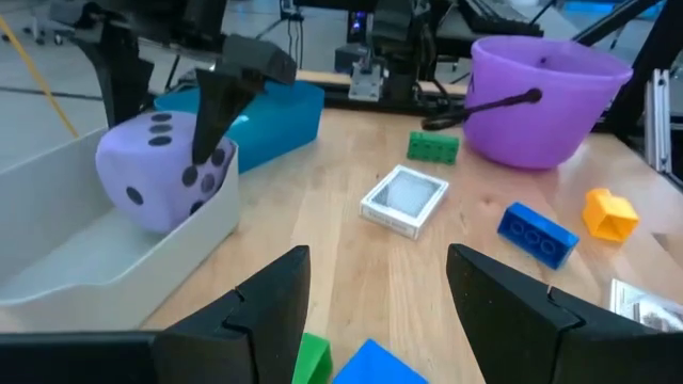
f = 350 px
Q: If grasping right here misses the orange block located at [610, 217], was the gripper too far to the right or left in the camera view?
A: left
Q: If a tool sweeps the orange block located at [610, 217] leftward in the camera image, does the orange block located at [610, 217] get closer to the green block located at [432, 147]?
A: yes
Q: Suppose someone pokes the blue block located at [537, 235] so it slides left in the picture; does it go toward the centre or away from the centre of the frame?
A: toward the centre
Q: Reading the image from its left edge, does the purple die located at [157, 187] come later than the blue block located at [537, 235]?
A: no
Q: Sweeping the purple die located at [157, 187] away from the green block located at [432, 147] means moving it which way in the image, left or right?
A: left
Q: To touch the purple die located at [157, 187], would the camera have to travel farther than the green block located at [432, 147] is from it?
A: no
